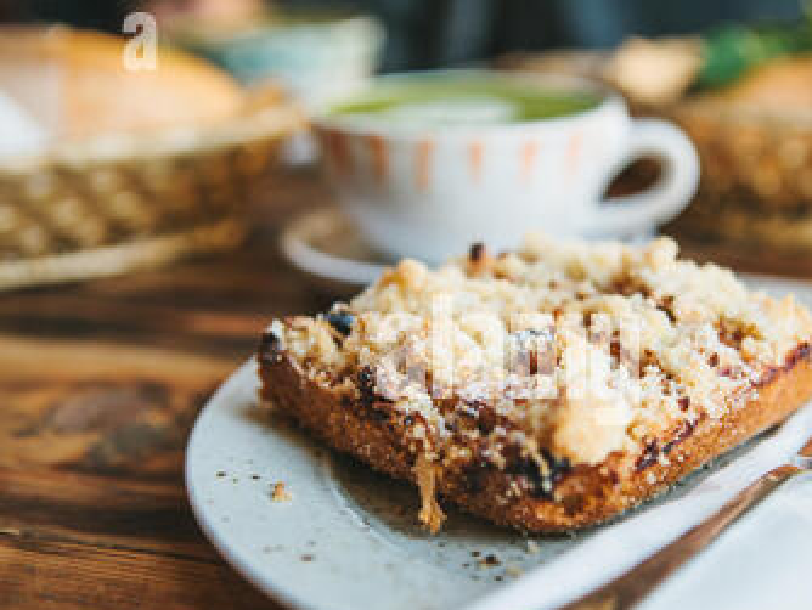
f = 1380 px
Which measures more along its longest side: the green matcha drink or the white teacup? Answer in a sentence. Answer: If the green matcha drink and the white teacup were placed side by side, the bigger would be the white teacup.
Let me know whether the cup handle at pixel (660,193) exceeds 1 cm in width. Answer: yes
Between the cup handle at pixel (660,193) and the metal fork, which is at greater depth? Answer in a sentence. Answer: Between the metal fork and the cup handle at pixel (660,193), the one that lies farther from the camera is the cup handle.
Quick check: how far is the metal fork at pixel (647,574) from the white teacup at pixel (497,164)? Answer in a sentence. Answer: The straight-line distance between the metal fork at pixel (647,574) and the white teacup at pixel (497,164) is 19.5 cm.
